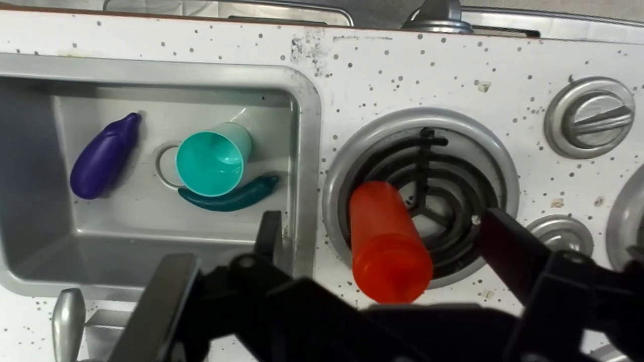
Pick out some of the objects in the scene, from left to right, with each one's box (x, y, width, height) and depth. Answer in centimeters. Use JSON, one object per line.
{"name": "gray metal sink", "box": [0, 54, 321, 247], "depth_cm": 33.4}
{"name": "silver faucet", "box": [52, 288, 34, 74], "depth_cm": 26.8}
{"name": "purple toy eggplant", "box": [70, 113, 71, 87], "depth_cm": 31.8}
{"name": "turquoise plastic cup", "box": [175, 122, 77, 75], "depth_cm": 27.4}
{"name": "red squeeze bottle", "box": [349, 181, 84, 122], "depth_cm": 16.6}
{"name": "black stove burner", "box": [349, 128, 150, 150], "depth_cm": 23.8}
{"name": "silver faucet", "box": [403, 0, 70, 33], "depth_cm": 25.2}
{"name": "silver stove knob", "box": [544, 77, 91, 82], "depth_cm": 22.4}

